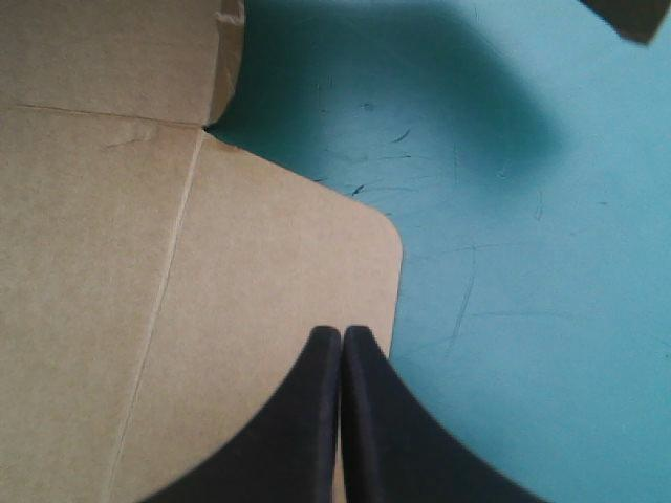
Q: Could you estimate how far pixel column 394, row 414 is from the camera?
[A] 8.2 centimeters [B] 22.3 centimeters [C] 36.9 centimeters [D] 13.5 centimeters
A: [A] 8.2 centimeters
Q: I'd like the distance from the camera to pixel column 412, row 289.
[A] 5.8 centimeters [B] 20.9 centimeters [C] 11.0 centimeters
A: [B] 20.9 centimeters
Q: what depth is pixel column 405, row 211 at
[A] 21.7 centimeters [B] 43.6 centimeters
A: [A] 21.7 centimeters
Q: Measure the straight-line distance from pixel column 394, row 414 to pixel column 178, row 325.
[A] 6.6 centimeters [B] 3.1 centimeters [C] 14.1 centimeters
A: [C] 14.1 centimeters
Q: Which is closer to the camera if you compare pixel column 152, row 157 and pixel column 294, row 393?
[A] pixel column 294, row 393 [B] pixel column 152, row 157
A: [A] pixel column 294, row 393
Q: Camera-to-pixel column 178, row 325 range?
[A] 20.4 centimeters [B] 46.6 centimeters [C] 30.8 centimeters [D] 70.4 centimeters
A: [A] 20.4 centimeters
